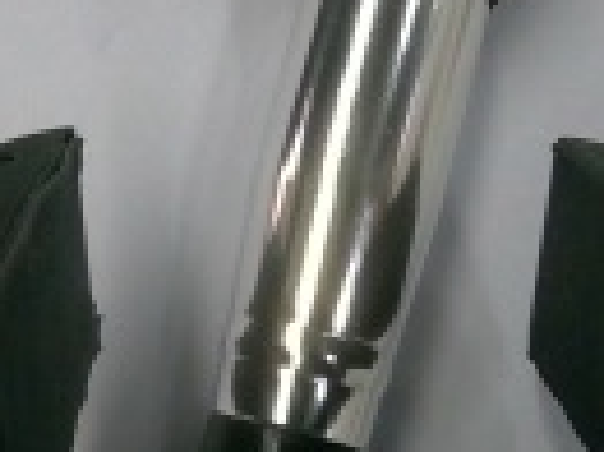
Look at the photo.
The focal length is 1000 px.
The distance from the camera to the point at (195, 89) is 125 mm.
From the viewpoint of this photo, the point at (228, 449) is 99 mm away.
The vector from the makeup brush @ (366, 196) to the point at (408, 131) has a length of 9 mm.
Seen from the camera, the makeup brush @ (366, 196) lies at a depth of 105 mm.
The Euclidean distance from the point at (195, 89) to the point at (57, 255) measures 42 mm.
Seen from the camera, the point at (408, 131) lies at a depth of 107 mm.
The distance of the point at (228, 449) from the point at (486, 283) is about 39 mm.
